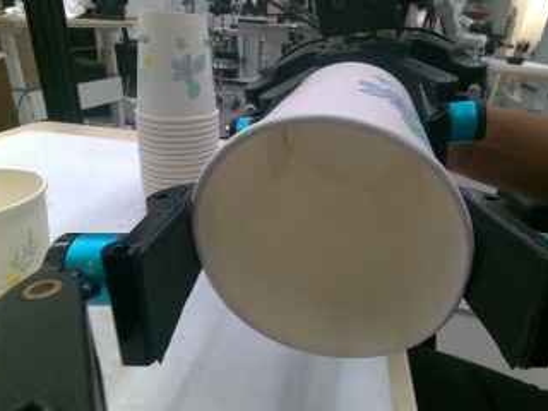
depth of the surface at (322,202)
Maybe 131 mm.
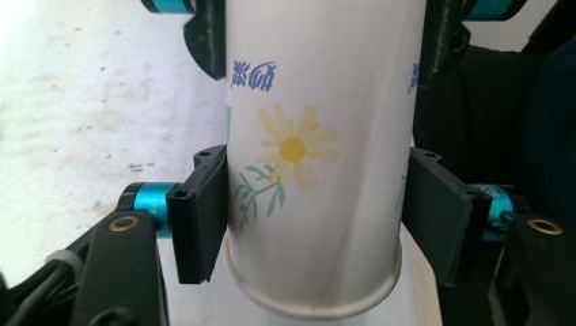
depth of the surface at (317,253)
Maybe 70 mm.
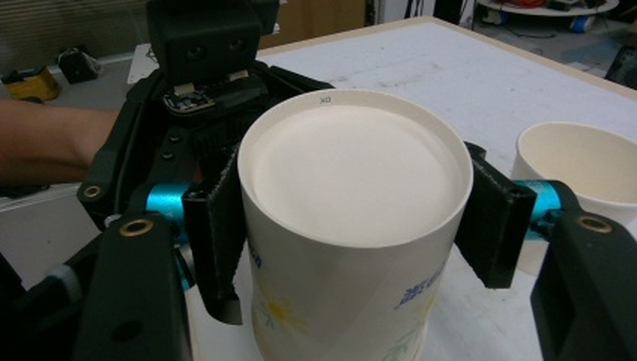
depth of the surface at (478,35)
Maybe 558 mm.
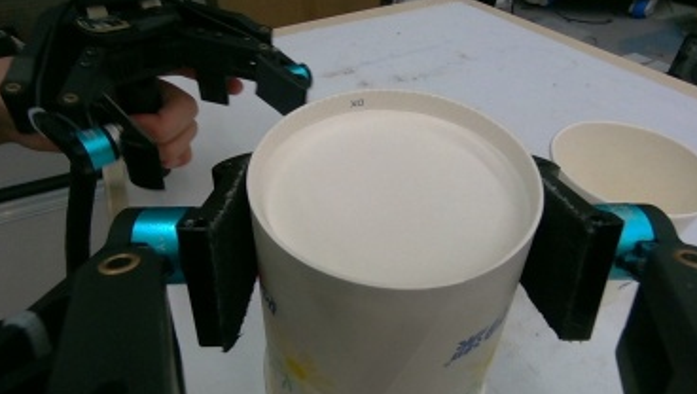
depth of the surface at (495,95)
Maybe 411 mm.
